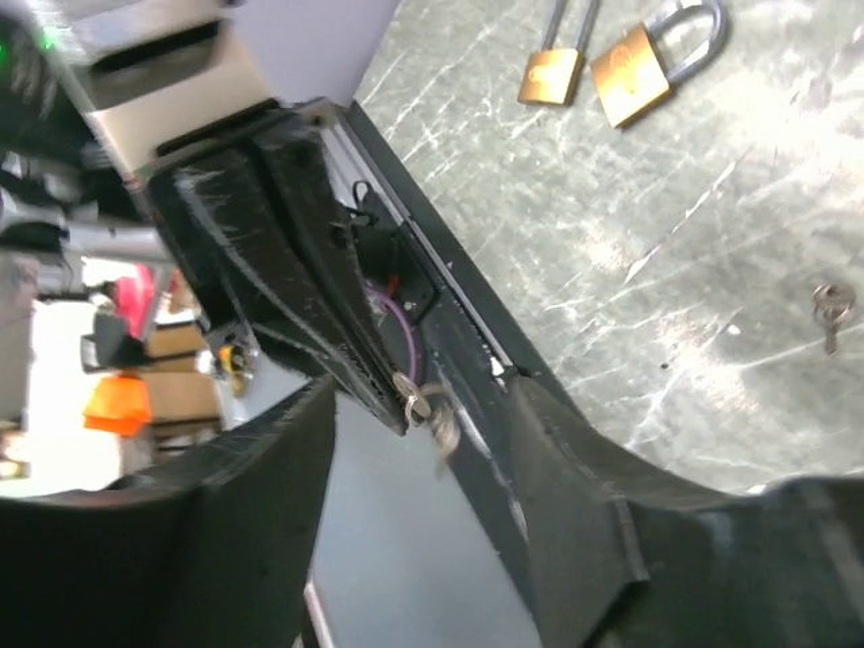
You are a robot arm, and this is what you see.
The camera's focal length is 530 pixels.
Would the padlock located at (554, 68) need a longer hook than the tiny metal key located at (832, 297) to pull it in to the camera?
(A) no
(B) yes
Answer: (B) yes
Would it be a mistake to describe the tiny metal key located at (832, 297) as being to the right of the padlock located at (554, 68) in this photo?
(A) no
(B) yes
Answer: (A) no
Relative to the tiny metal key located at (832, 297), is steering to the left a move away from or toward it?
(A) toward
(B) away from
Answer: (B) away from
